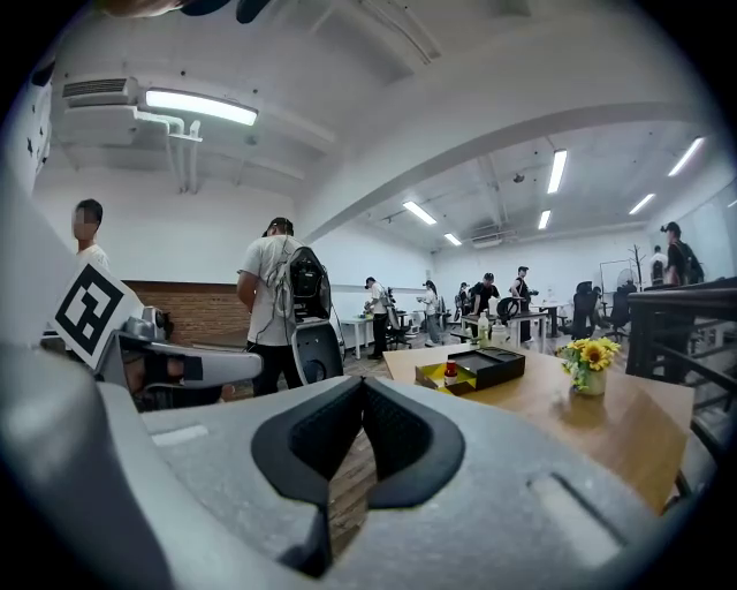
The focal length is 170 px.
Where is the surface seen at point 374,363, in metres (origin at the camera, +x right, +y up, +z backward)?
(0.145, -1.252, -2.923)

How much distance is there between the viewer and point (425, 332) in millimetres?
5070

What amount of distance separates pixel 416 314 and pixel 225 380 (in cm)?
548.0

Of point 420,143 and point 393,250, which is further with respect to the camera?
point 393,250

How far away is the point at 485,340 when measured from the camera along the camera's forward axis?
90.5 centimetres

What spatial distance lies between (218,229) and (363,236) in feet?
9.827

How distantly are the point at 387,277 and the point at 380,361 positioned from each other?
2334 millimetres

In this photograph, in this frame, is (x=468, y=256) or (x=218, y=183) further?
(x=468, y=256)

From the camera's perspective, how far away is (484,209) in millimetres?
3908

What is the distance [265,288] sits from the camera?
975 millimetres

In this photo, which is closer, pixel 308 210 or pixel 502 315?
pixel 502 315

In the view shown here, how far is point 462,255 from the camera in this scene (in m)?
5.496

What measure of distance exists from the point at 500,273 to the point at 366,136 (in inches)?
208.86

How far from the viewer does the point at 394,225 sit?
14.938 feet

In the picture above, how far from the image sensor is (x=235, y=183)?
2.197m

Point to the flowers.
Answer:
(590, 356)

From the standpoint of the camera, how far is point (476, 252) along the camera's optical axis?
16.997 feet

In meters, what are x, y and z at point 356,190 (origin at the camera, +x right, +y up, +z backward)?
(-0.111, 1.115, -1.752)
